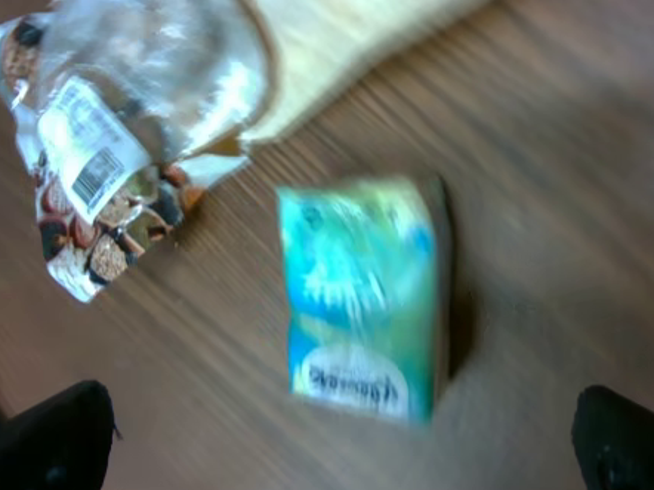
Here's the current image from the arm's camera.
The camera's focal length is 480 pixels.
Imagine looking back at the camera from the far side of the scene. Would the barcode label at (x=95, y=151) be on your left or right compared to the teal pack at (x=361, y=246)?
1. left 2. right
2
If the barcode label at (x=95, y=151) were nudged slightly to the left from the camera's view, would the barcode label at (x=95, y=151) and the teal pack at (x=361, y=246) end up closer together or further apart?
1. further apart 2. closer together
1
With y pointing up, when moving the mouse from the packet at (x=129, y=73) to the teal pack at (x=361, y=246), is the vertical offset negative or positive?
1. negative 2. positive
1
If we cropped this photo down to only its right half, would the packet at (x=129, y=73) still be in it?
1. no 2. yes
1
